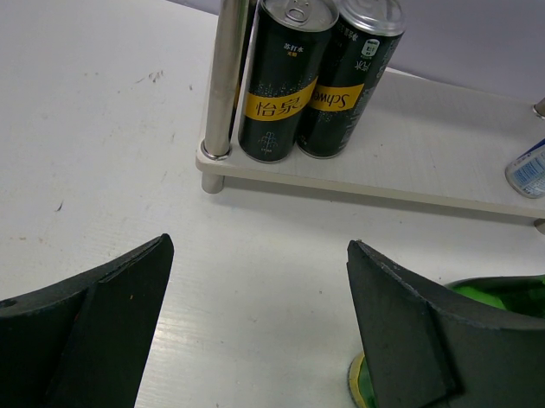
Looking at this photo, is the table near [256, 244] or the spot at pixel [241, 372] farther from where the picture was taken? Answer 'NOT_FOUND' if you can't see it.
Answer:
the table near [256, 244]
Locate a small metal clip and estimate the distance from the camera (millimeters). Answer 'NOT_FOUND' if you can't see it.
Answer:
NOT_FOUND
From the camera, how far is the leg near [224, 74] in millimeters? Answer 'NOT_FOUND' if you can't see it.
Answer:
247 mm
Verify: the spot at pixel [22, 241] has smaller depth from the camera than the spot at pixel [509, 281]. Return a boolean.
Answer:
false
